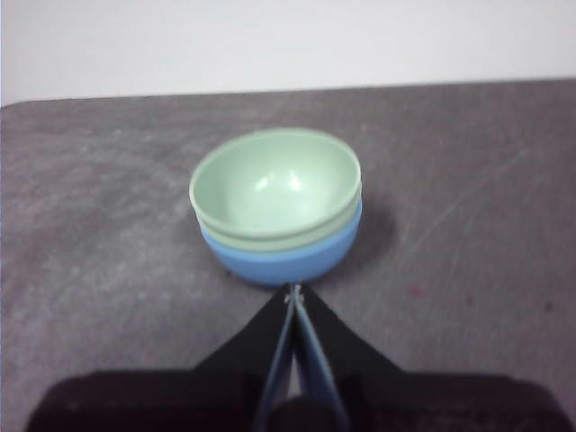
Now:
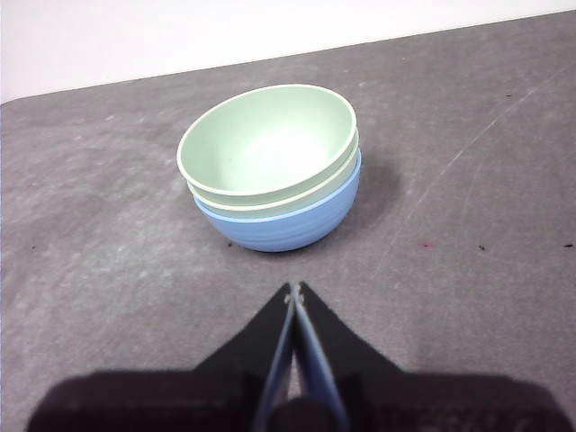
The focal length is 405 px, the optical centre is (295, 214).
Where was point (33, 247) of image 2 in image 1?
[33, 256]
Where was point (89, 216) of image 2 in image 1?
[91, 231]
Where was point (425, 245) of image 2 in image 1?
[416, 293]
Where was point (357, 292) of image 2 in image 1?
hidden
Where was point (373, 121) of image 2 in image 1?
[373, 165]
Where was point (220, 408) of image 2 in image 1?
on the gripper
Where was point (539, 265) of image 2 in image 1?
[520, 323]
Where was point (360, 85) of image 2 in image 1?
[363, 128]
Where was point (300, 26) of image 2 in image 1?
[310, 65]
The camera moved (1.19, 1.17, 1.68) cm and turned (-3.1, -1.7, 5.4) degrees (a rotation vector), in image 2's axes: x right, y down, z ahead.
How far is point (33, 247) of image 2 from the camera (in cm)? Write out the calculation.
Same point in image 1: (33, 256)
Lens distortion: small
With the camera's turn undone = (33, 256) rotated by (3.1, 1.7, -5.4) degrees = (55, 257)
Shift in x = 55 - 33 = 22 px
Pixels from centre = 55 - 295 = -240 px
Depth = (focal length * move right - pixels from centre * move ahead) / shift = (405 * 1.19 - (-240) * 1.68) / 22 = (481.95 - (-403.2)) / 22 = 885.15 / 22 = 40.2 cm
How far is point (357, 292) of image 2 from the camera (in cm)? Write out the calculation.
Same point in image 1: hidden, so can't triangulate
Estimated depth: about 27.6 cm
